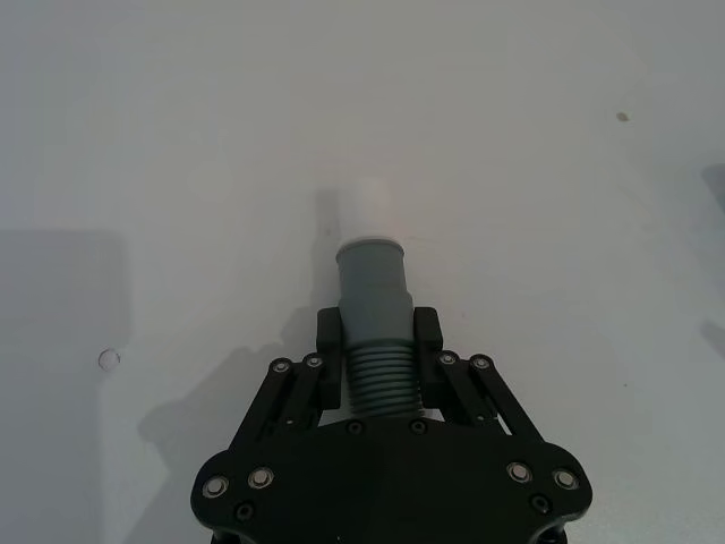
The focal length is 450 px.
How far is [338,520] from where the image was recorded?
8.7 cm

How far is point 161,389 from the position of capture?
167 millimetres

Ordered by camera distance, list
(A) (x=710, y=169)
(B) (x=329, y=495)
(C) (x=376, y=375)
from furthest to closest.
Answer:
1. (A) (x=710, y=169)
2. (C) (x=376, y=375)
3. (B) (x=329, y=495)

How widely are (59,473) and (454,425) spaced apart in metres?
0.14

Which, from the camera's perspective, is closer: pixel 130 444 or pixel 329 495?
pixel 329 495

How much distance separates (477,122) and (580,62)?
0.08m

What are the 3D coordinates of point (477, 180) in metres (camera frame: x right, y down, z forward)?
(0.056, -0.045, 0.217)

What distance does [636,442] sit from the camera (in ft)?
0.57

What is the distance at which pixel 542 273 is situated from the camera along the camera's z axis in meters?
0.20

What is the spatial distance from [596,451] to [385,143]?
16.2cm

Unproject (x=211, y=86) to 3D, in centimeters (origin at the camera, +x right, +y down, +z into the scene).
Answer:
(-7.3, -9.1, 21.6)

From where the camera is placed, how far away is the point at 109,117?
0.659ft

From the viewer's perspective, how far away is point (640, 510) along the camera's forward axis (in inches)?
6.44

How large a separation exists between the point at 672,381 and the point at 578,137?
12.7cm

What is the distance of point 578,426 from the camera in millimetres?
173

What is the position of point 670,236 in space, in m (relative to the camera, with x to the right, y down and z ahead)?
(0.149, -0.018, 0.214)

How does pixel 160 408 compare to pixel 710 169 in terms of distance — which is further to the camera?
pixel 710 169

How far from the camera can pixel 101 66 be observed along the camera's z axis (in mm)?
209

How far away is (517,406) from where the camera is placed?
131mm

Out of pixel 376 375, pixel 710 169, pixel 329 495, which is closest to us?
pixel 329 495

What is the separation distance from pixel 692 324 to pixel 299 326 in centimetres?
17.3

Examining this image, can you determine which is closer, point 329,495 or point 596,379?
point 329,495

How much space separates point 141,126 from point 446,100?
152 mm
